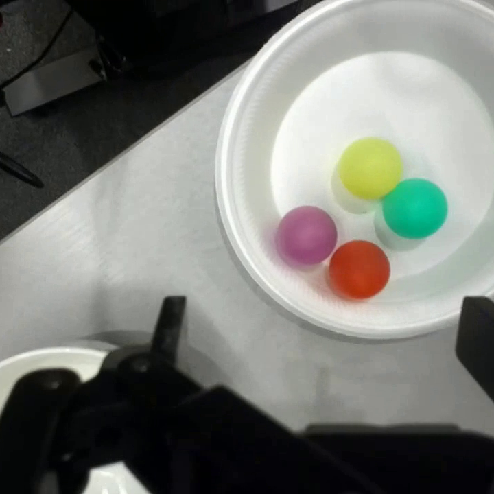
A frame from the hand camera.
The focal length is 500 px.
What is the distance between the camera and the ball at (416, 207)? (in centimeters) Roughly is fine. 32 centimeters.
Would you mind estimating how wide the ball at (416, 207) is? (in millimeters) 39 millimeters.
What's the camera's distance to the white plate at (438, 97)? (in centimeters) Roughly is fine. 34 centimeters.
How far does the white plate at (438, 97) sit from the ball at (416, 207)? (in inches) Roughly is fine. 3 inches.
